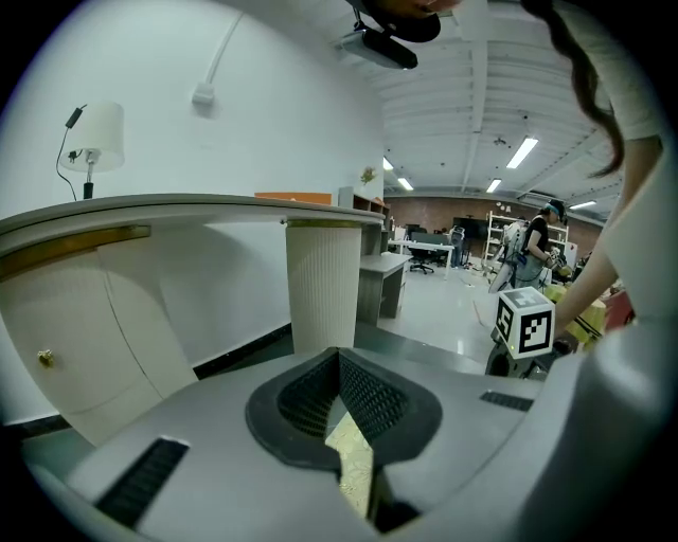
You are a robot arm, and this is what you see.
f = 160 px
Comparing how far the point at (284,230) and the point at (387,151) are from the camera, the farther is the point at (387,151).
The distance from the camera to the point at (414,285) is 113.0 in.
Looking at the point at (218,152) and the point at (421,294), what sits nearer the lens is the point at (218,152).
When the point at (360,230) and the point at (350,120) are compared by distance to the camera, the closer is the point at (360,230).
